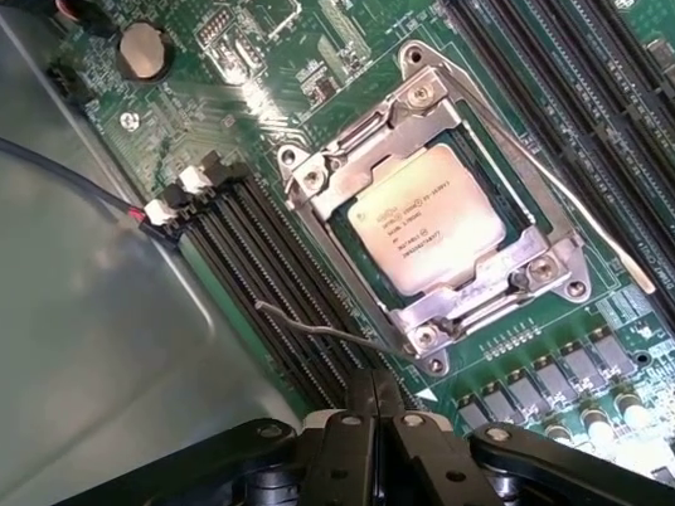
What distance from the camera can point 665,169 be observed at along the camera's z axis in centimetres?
14.8

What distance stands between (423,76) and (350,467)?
0.121 meters

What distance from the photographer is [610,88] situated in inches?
5.83

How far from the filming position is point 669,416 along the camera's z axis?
0.166m

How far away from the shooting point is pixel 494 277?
165 mm

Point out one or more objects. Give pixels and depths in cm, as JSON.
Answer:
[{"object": "small flat square silver-topped cpu", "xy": [427, 233], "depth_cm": 16.7}, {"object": "green motherboard", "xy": [221, 97], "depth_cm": 18.6}]

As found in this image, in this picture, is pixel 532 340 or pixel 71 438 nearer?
pixel 71 438

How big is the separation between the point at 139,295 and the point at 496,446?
0.433 feet

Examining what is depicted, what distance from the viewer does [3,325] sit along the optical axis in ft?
0.429

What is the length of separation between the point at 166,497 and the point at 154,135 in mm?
152

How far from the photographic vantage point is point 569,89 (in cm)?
15.1

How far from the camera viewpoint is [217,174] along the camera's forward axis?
0.565 ft

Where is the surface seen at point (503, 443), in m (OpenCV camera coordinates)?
(0.034, 0.039, 0.101)

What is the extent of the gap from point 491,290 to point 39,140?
0.560 ft

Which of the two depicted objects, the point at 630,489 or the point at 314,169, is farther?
the point at 314,169

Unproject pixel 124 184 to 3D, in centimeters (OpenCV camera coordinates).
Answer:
(-8.8, -2.8, 20.2)

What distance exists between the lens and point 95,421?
0.451ft
